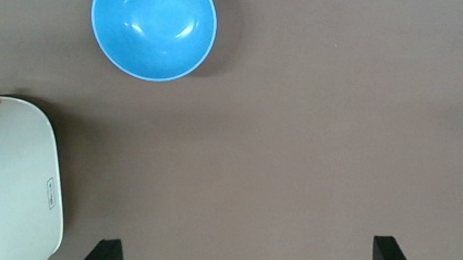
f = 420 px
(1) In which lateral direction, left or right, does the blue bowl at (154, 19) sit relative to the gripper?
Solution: It's left for the blue bowl at (154, 19).
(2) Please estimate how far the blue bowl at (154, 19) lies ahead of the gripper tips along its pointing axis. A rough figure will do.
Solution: It's 14 inches.
